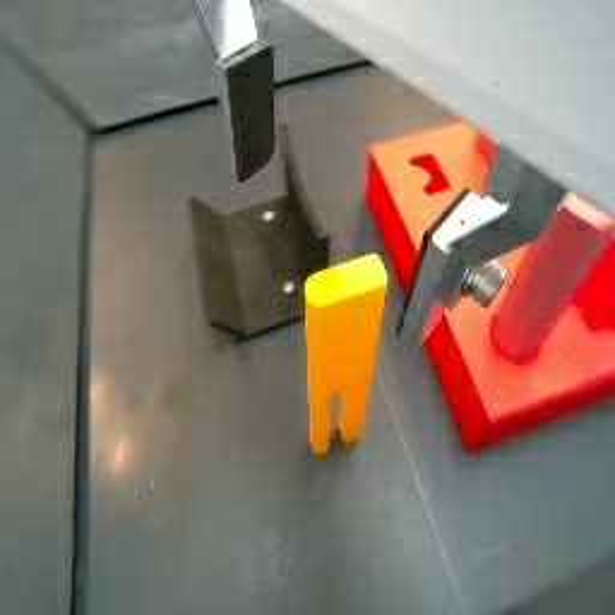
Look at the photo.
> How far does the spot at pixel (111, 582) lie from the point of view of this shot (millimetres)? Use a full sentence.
From the lens, the spot at pixel (111, 582) is about 260 millimetres away.
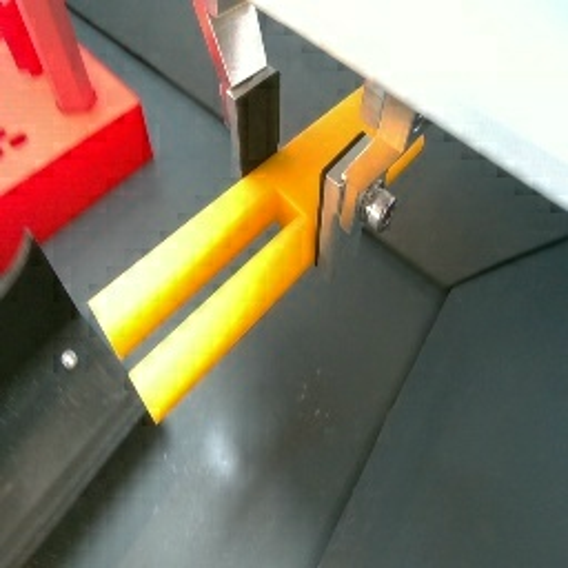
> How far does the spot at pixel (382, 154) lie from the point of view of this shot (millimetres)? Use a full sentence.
From the lens, the spot at pixel (382, 154) is about 108 millimetres away.
